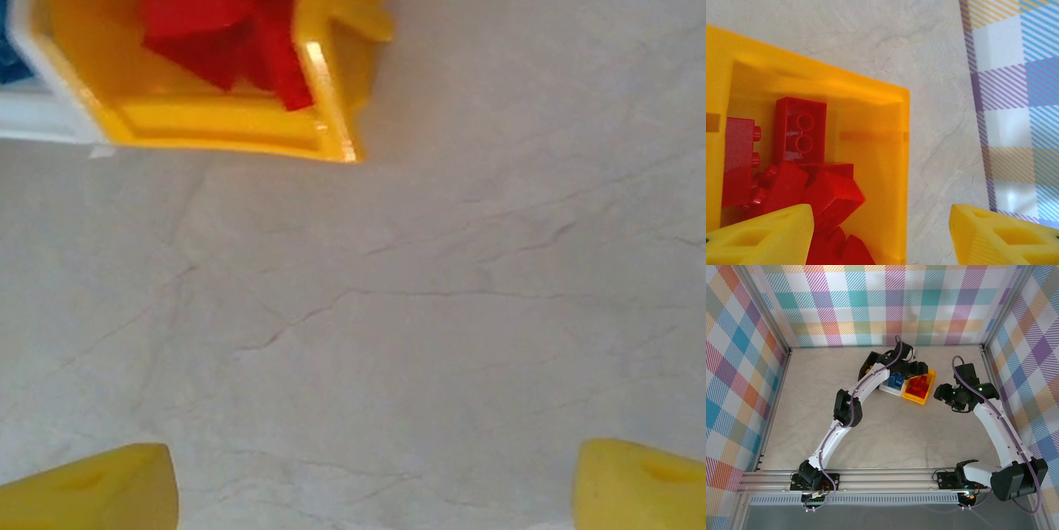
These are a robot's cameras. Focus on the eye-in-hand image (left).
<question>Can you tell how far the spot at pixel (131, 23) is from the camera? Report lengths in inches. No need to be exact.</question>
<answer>11in</answer>
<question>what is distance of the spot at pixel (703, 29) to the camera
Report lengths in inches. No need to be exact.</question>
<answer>9in</answer>
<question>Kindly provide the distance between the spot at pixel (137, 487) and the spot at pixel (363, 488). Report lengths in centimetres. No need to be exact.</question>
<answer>24cm</answer>
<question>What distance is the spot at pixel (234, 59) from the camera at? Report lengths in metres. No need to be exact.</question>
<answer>0.28m</answer>
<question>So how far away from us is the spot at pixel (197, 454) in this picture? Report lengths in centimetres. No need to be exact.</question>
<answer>35cm</answer>
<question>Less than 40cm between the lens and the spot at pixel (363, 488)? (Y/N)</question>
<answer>Y</answer>
